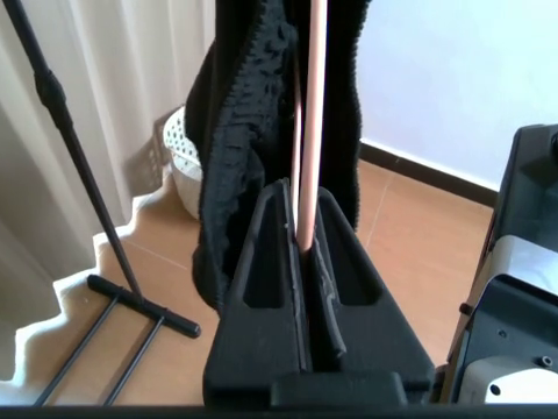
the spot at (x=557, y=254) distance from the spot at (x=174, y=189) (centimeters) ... 127
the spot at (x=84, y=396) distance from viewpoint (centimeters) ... 100
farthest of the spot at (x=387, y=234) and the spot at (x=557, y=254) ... spot at (x=387, y=234)
